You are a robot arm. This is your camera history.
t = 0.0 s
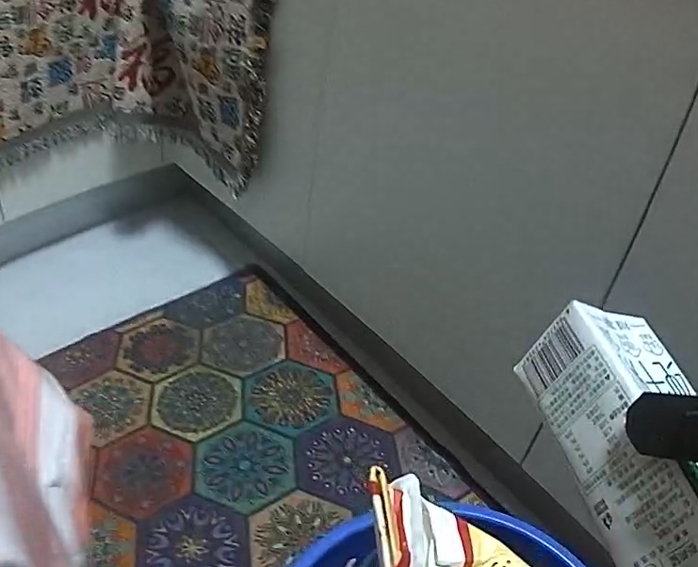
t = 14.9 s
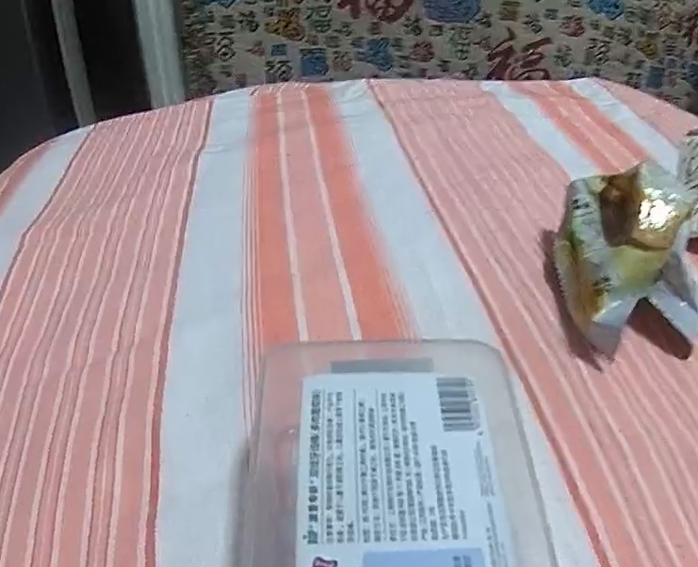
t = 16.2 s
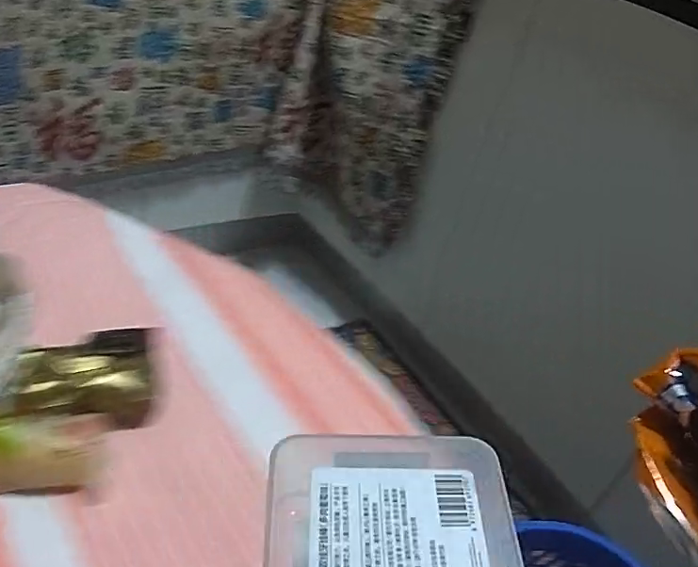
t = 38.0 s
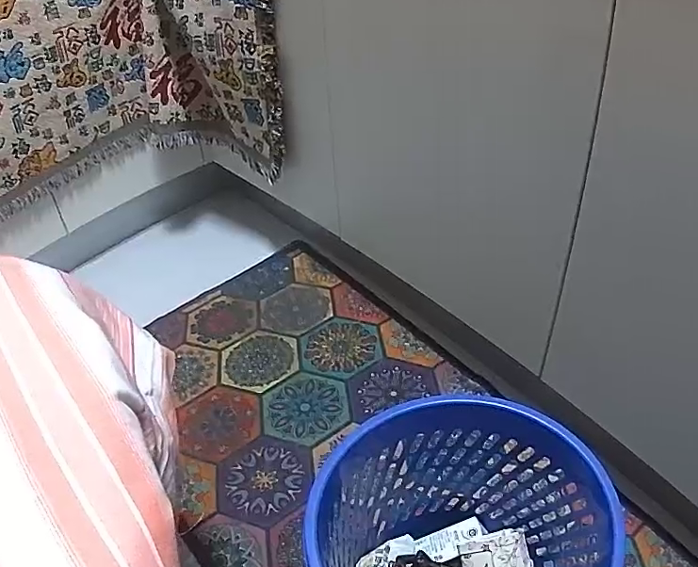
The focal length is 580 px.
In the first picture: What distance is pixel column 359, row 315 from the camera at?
77.1 centimeters.

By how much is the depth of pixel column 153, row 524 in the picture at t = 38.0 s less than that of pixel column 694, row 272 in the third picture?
36.6 centimeters.

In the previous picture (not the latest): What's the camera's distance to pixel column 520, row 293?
80.2 centimeters.

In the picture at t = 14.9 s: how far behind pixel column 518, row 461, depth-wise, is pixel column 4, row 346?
9.7 centimeters.

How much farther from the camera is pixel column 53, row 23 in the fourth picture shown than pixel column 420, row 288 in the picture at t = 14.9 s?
66.1 centimeters.

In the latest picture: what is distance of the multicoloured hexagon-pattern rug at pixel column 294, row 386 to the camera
85.7 centimeters.

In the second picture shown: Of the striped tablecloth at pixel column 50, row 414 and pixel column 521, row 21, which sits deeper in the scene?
Pixel column 521, row 21.

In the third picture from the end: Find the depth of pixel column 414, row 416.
12.8 centimeters.

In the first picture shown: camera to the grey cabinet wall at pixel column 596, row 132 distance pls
41.7 centimeters.

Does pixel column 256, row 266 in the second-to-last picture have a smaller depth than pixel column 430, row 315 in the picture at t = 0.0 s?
No.

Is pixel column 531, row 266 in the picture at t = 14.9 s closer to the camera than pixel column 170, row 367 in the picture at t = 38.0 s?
Yes.

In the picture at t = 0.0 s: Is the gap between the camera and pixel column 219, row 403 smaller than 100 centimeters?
Yes.

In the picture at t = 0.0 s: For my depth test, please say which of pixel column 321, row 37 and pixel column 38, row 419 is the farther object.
Pixel column 321, row 37.

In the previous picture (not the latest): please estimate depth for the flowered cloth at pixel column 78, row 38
82.6 centimeters.

